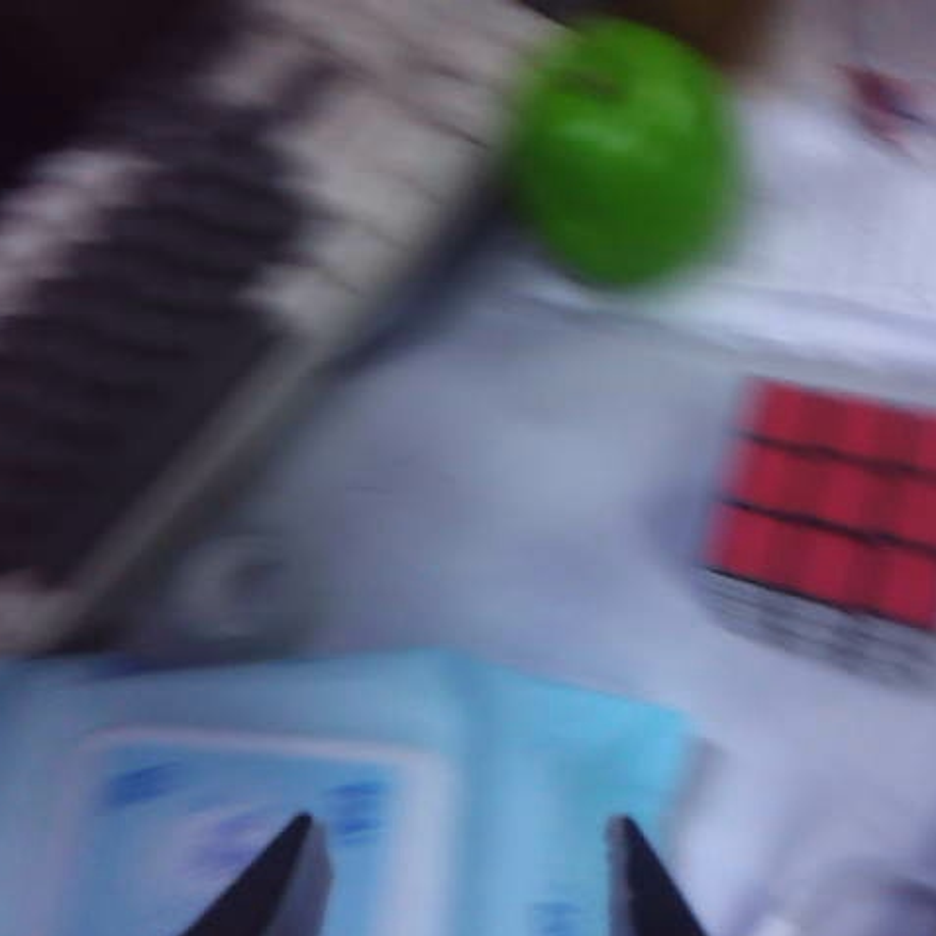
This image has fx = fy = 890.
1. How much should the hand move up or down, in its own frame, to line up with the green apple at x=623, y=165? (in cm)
2.9 cm up
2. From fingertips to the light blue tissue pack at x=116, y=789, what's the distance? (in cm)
19.9 cm
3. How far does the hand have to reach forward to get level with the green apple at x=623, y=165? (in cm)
22.0 cm
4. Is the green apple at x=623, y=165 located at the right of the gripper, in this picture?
yes
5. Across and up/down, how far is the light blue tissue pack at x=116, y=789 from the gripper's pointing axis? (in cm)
11.3 cm left and 12.0 cm down
